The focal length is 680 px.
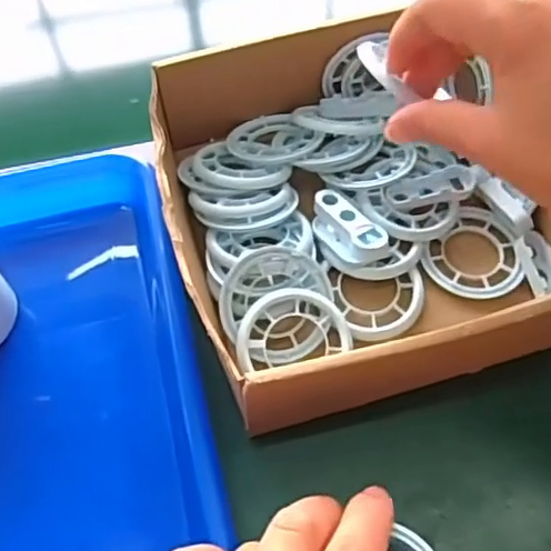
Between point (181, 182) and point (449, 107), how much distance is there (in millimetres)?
166

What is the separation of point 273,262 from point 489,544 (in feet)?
0.524

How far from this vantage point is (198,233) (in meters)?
0.366

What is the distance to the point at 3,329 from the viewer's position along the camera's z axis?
352mm

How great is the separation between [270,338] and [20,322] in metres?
0.135

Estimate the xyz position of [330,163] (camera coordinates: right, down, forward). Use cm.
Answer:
(3.1, -6.4, 38.1)

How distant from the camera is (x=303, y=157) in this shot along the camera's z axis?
37.8 cm

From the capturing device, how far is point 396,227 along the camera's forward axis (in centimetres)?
37.1

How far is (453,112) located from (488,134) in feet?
0.068

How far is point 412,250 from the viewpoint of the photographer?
14.48 inches

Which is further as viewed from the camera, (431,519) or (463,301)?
(463,301)

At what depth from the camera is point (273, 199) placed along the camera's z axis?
14.47 inches

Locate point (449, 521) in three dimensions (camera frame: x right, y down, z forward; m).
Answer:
(0.077, 0.108, 0.314)

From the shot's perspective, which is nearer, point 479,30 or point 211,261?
point 479,30

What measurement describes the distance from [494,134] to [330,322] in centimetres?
13.4

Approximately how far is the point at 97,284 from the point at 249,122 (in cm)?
13.3

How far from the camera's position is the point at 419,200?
37.3 cm

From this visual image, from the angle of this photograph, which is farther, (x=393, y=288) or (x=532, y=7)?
(x=393, y=288)

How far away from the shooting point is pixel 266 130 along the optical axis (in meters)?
0.407

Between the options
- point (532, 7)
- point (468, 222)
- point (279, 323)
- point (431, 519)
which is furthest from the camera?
point (468, 222)

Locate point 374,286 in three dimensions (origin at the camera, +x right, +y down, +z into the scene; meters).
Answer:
(0.053, 0.005, 0.361)

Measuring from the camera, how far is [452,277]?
0.368 m

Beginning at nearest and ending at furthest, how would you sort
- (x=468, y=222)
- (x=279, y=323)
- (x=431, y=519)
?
(x=431, y=519) → (x=279, y=323) → (x=468, y=222)
